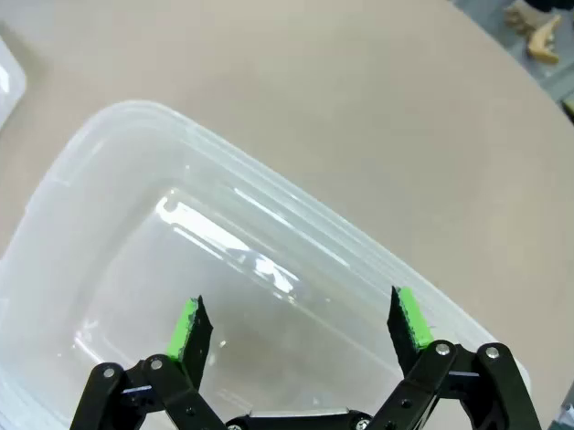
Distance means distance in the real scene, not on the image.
As the crow flies, pixel (34,89) to pixel (355,336) is thirty-seven centimetres.
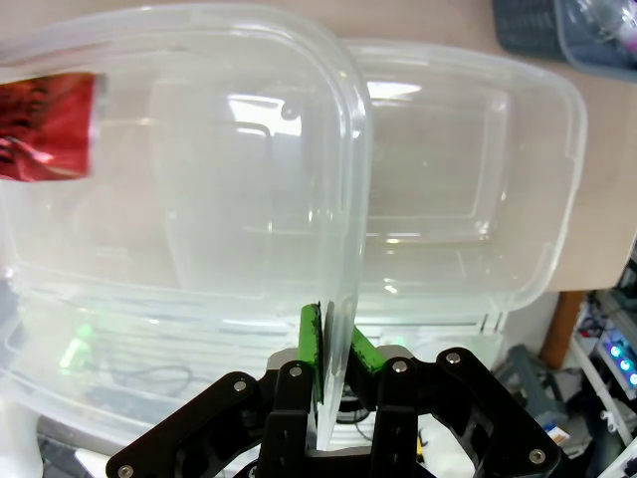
As the crow flies, pixel (605,138) to pixel (578,372) is one hundred ninety-four centimetres.
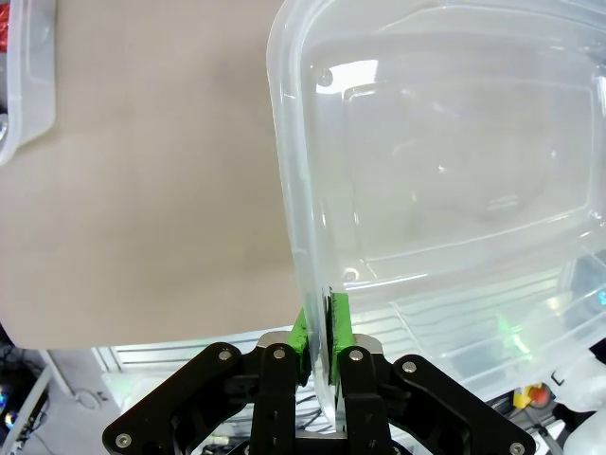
As the crow flies, pixel (396,179) to pixel (256,64) is seventeen centimetres.
